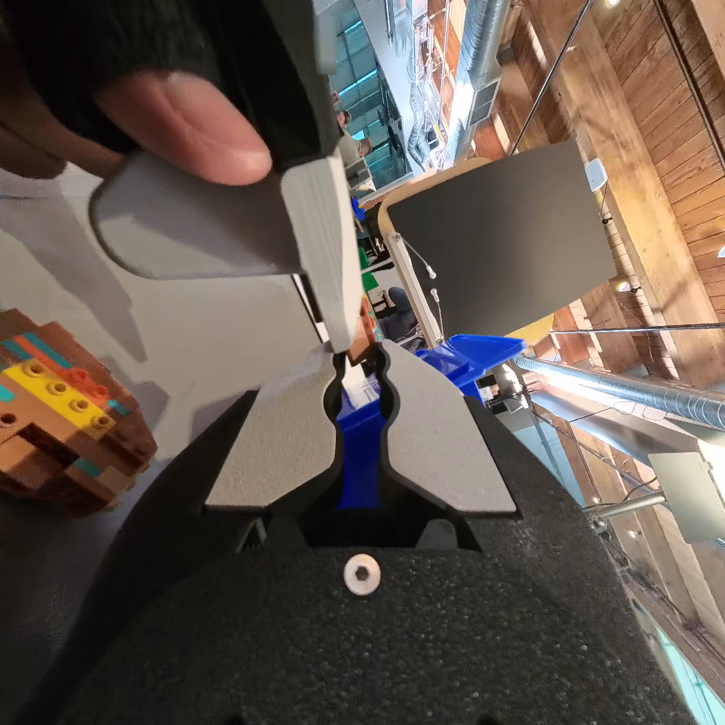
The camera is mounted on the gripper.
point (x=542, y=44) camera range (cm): 286
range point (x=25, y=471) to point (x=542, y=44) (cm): 448
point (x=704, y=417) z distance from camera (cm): 225
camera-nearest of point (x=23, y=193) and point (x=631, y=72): point (x=23, y=193)
